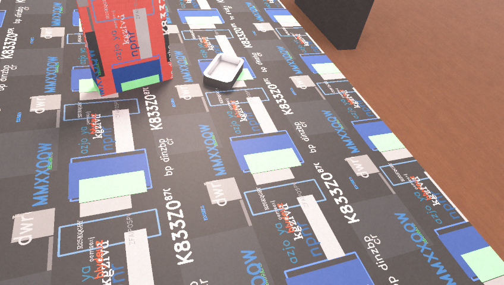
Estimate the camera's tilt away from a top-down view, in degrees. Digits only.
46
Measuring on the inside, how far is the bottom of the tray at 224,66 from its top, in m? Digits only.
0.010
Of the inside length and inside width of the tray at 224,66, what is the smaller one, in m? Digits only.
0.033
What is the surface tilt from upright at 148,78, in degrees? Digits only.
11
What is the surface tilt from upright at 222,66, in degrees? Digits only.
90
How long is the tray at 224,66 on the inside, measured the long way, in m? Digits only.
0.062
